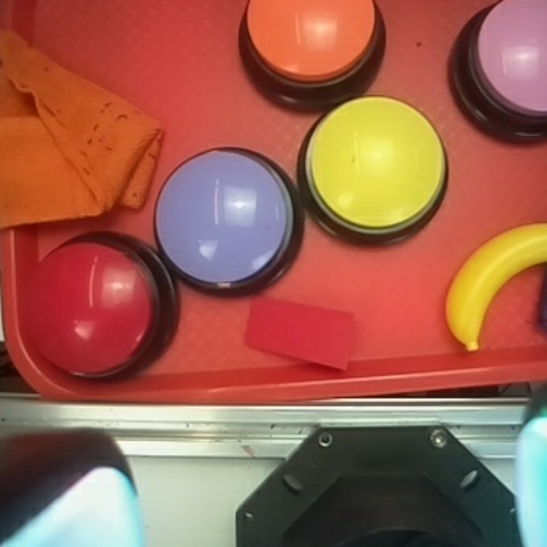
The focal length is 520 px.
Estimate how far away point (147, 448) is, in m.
0.299
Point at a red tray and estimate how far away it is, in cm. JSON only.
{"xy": [169, 22], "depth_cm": 32.4}
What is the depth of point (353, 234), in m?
0.302
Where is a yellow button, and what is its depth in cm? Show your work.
Position in the image: (377, 162)
Opposite edges: (375, 97), (375, 241)
Apparent span = 241 − 97 = 144 px
Physical span ≈ 7.9 cm
Distance = focal length × physical span / apparent span = 520 × 7.9 / 144 = 28.5 cm
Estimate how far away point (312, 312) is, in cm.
30.1
